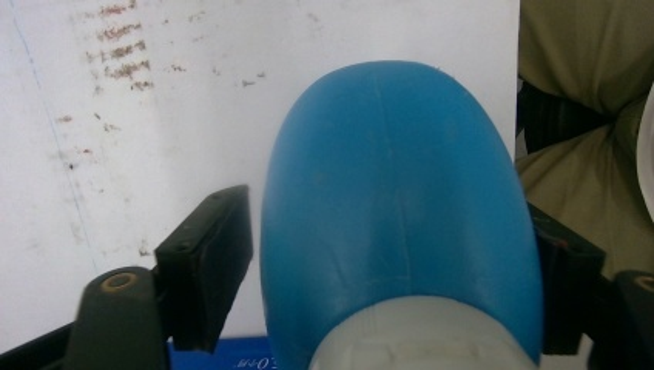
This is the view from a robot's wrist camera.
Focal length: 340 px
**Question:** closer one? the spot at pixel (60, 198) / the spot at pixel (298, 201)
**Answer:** The spot at pixel (298, 201)

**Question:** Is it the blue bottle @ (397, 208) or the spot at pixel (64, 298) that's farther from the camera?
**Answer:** The spot at pixel (64, 298)

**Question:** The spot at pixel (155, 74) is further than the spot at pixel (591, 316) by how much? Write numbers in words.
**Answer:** Fourteen centimetres

